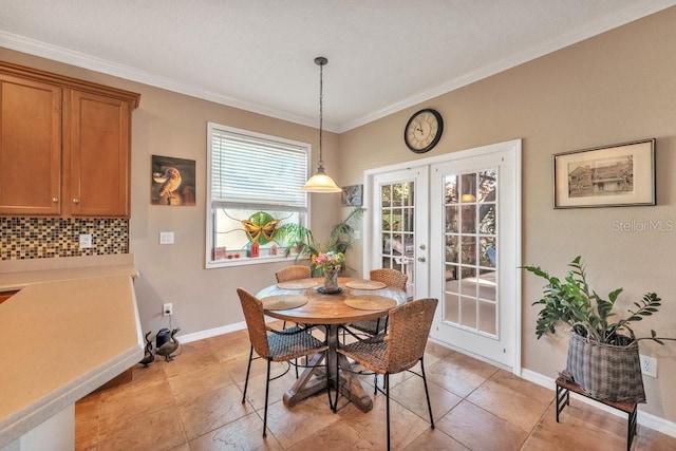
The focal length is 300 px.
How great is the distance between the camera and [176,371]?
8.30ft

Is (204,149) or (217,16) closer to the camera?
(217,16)

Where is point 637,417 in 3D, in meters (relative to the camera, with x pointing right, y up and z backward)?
(1.93, -1.24, -1.91)

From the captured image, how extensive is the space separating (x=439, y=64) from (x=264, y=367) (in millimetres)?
3060

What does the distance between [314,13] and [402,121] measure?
1.70 metres

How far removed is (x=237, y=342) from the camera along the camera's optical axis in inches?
122

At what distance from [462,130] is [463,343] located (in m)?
2.07

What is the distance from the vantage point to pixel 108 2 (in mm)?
1891

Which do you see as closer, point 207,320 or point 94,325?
point 94,325

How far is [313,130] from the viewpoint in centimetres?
402

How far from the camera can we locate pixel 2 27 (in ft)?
7.01

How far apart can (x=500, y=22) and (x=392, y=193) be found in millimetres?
1889

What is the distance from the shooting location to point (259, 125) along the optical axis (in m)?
3.55

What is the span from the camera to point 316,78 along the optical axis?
2.86m

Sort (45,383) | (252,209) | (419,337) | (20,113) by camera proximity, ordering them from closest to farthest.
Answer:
(45,383) → (419,337) → (20,113) → (252,209)

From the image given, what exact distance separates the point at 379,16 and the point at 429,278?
240 cm

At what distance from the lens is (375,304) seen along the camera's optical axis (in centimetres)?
194

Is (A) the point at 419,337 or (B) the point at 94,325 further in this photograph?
(A) the point at 419,337

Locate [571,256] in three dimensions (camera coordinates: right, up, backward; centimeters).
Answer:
(172, -23, -218)

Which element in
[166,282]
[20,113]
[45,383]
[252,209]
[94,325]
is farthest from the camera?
[252,209]

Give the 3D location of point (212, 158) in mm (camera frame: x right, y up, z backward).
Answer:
(-1363, 725, -3227)

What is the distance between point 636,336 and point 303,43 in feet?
10.1

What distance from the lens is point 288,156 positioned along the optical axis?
3.83m
